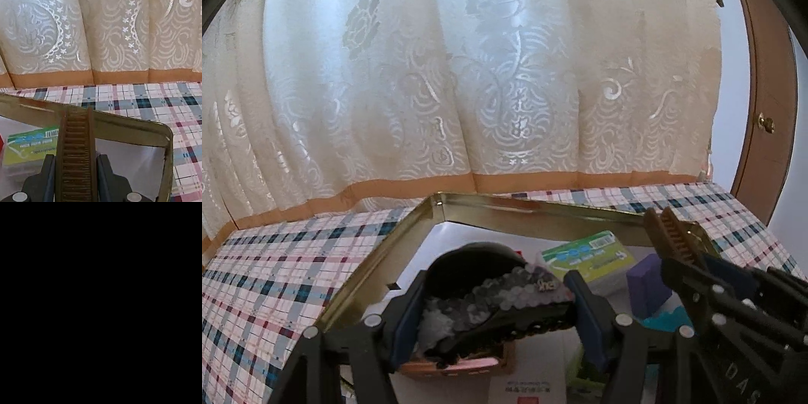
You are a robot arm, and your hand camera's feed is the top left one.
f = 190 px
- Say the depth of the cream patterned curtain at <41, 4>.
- 24.6 centimeters
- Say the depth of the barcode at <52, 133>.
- 19.5 centimeters
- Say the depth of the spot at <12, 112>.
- 24.5 centimeters
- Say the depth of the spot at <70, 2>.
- 25.0 centimeters
